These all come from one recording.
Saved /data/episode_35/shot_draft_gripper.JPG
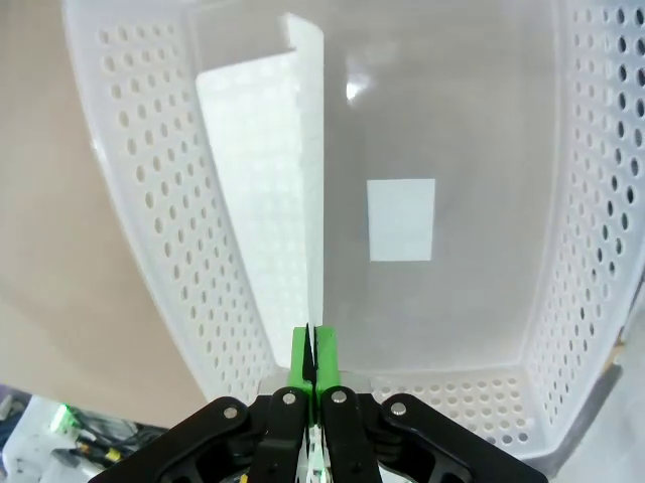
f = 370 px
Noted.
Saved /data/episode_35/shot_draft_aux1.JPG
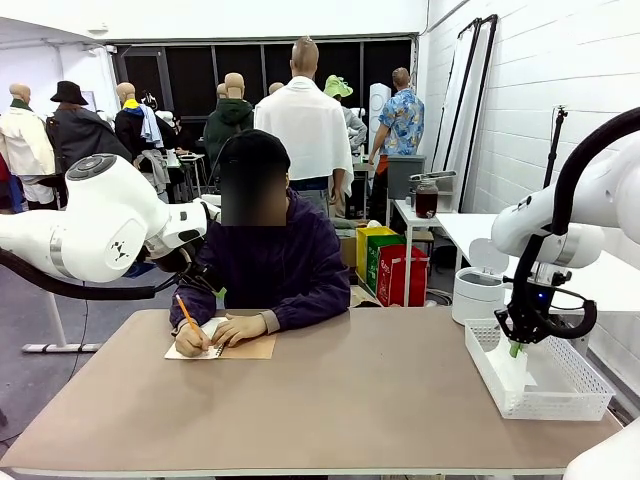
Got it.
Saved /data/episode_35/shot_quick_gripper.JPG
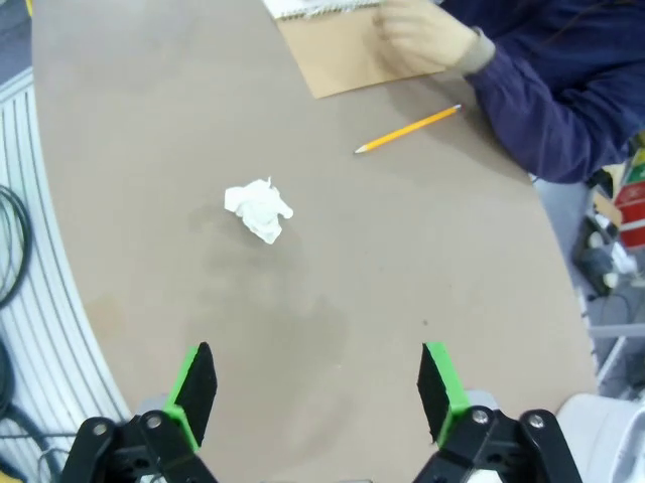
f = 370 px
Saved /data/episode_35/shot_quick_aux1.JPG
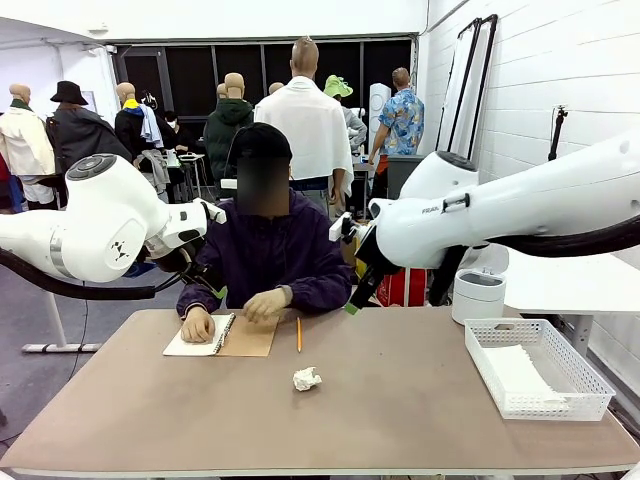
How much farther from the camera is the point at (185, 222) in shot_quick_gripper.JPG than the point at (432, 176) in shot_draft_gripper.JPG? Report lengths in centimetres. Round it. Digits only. 19
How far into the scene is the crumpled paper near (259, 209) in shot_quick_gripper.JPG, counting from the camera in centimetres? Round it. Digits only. 35
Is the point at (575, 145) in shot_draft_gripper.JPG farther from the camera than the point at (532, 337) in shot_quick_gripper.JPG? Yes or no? no
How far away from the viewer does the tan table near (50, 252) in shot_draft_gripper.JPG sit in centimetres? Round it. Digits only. 25
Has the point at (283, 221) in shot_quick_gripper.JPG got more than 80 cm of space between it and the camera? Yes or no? no
